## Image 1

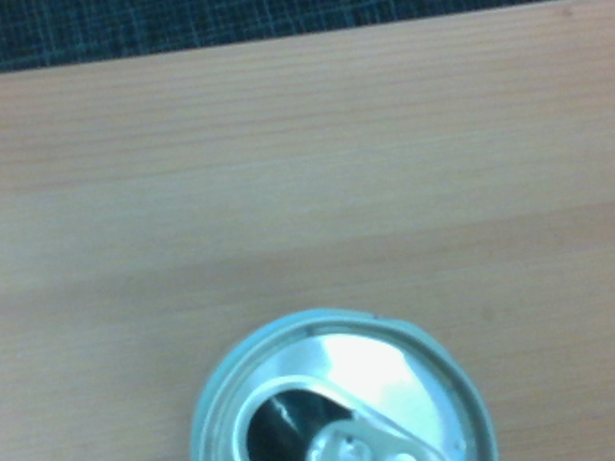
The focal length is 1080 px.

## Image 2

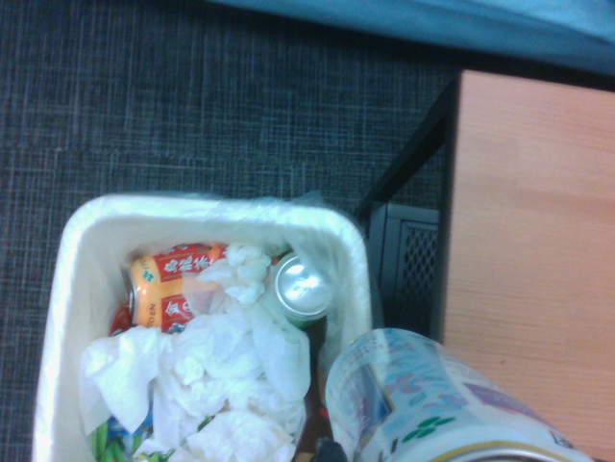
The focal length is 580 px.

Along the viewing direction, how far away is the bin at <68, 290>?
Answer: Roughly 0.41 meters from the viewpoint.
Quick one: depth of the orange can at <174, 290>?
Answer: Looks like 0.53 meters.
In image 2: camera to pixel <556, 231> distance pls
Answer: Estimated at 0.35 meters.
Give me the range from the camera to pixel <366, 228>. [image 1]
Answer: It's 0.35 meters away.
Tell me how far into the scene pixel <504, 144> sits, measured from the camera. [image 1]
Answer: 0.36 meters.
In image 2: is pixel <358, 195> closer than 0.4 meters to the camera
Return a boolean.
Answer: False
